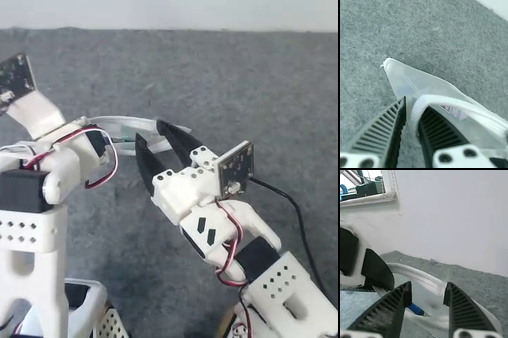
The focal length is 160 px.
### Okay, pixel column 443, row 248 versus pixel column 458, row 183: which one's closer to the camera?
pixel column 458, row 183

### Is it the case that pixel column 357, row 266 lies farther from the camera than the white wall at pixel column 468, row 215? Write 1 for yes and 0 for no.
0

### At what distance from the camera does pixel column 398, row 210 appear?
65.0 centimetres

### In this picture, how far from the camera is pixel column 433, row 270?
54.4 centimetres

### What's the length of the vector from the white wall at pixel column 468, row 215 to pixel column 415, row 211?
20.8 centimetres

### Judging from the image, how far is pixel column 458, row 183 from pixel column 340, row 234?
39.4 centimetres

### Guess how far pixel column 340, row 234 is from the lens.
13.3 centimetres

